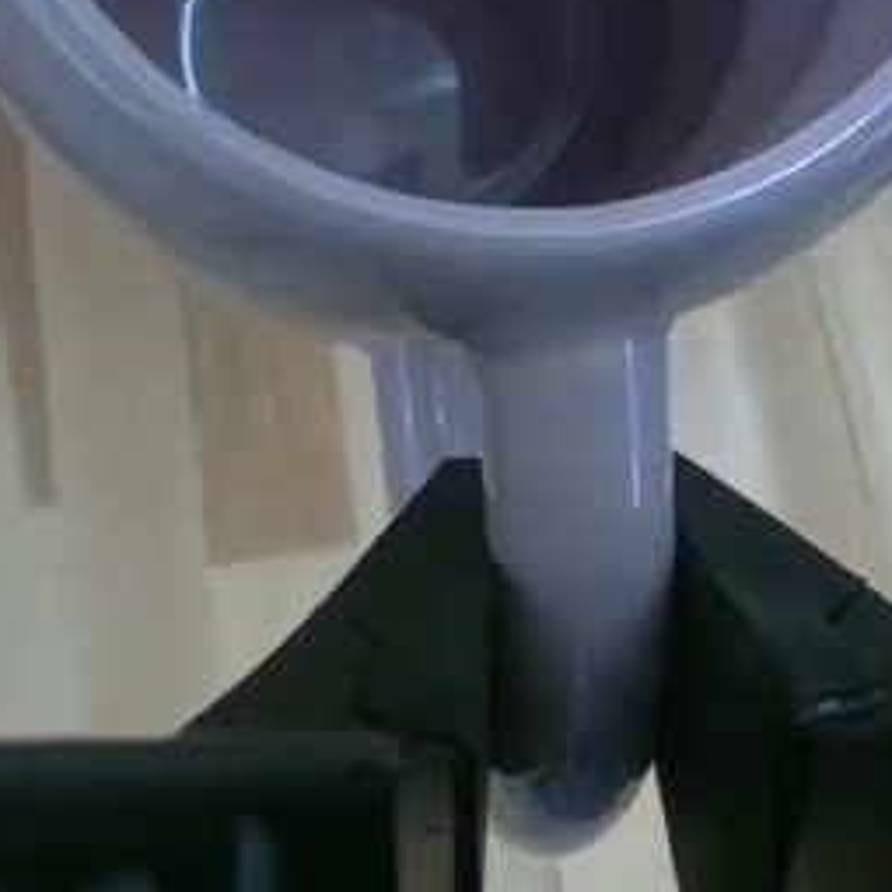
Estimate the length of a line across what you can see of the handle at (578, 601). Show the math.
True size ≈ 3.9 cm
Edges: (569, 344), (587, 840)
Apparent size = √((587 - 569)² + (840 - 344)²) = 496 px
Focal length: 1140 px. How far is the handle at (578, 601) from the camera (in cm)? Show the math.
Depth = focal length · true size / apparent size = 1140 · 3.9 / 496 = 9.0 cm
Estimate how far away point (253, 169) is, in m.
0.074
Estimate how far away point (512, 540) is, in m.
0.083
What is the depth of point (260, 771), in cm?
3.5
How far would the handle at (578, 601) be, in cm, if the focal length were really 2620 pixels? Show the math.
Depth = focal length · true size / apparent size = 2620 · 3.9 / 496 = 20.6 cm
